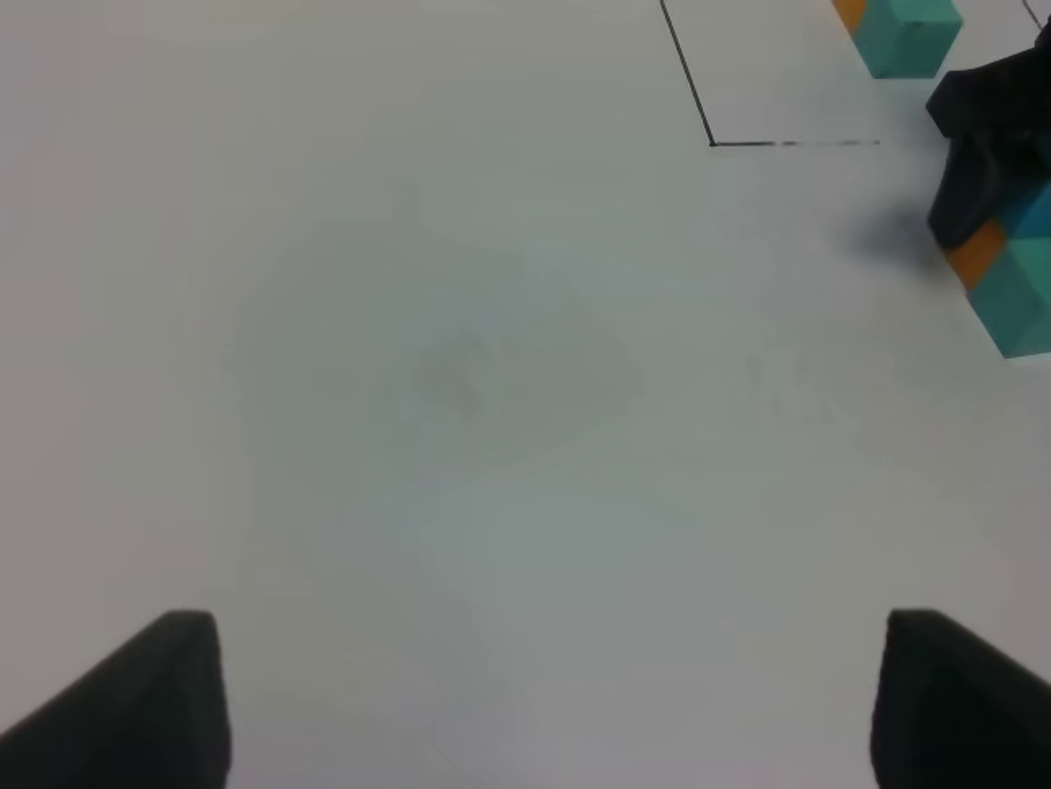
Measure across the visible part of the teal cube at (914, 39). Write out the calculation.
Real span ≈ 5.6 cm
Endpoints: (853, 39), (954, 39)
Apparent span = 954 − 853 = 101 px
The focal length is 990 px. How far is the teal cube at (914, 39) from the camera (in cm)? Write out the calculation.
Depth = focal length × real span ÷ apparent span = 990 × 5.6 ÷ 101 = 54.9 cm
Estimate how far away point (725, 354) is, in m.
0.449
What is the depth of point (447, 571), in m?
0.375
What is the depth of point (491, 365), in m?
0.431
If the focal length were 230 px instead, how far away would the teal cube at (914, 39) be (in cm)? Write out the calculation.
Depth = focal length × real span ÷ apparent span = 230 × 5.6 ÷ 101 = 12.8 cm
